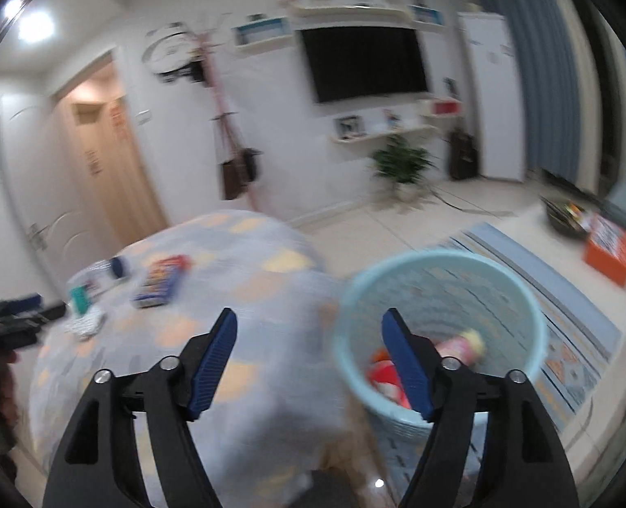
What's the z-distance of the basket at x=516, y=288 from the camera, in meters? Reply in plain English.
Answer: Measured from the camera, the basket at x=516, y=288 is 0.25 m away.
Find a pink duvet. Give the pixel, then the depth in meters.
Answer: I can't tell, because I don't see any pink duvet.
